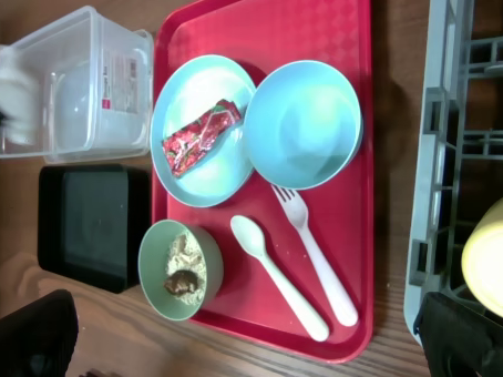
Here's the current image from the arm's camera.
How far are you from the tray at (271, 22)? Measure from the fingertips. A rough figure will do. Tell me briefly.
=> roughly 0.38 m
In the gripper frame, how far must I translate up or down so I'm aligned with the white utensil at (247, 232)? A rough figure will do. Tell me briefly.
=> You'd move 0.15 m down.
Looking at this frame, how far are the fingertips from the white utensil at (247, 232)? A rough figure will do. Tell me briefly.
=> I'd put it at 0.31 m.
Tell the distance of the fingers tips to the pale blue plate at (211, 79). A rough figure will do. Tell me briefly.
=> 0.39 m, roughly.
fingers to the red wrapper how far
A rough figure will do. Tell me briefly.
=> I estimate 0.38 m.
